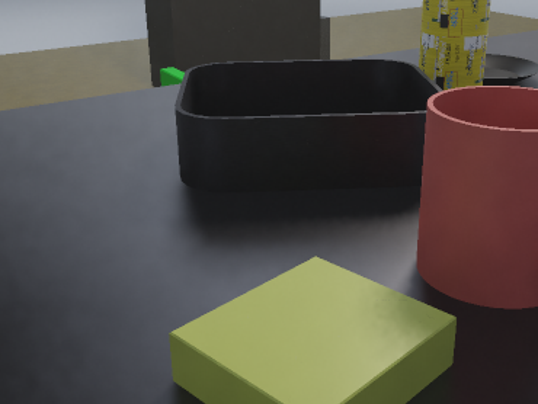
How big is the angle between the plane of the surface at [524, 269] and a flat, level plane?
90°.
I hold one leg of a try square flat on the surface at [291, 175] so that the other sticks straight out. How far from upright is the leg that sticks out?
90°.
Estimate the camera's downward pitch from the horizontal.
24°.
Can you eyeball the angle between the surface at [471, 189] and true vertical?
0°.
